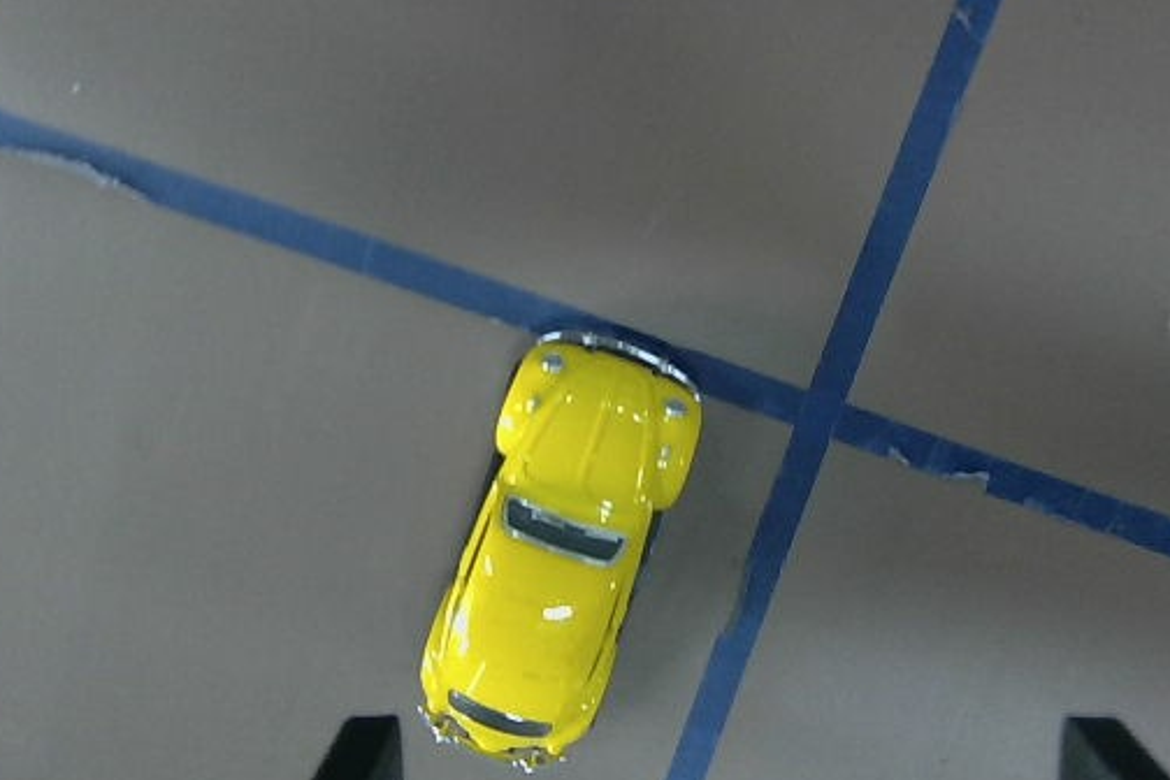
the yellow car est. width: 4cm.
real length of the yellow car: 11cm.
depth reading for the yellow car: 25cm.
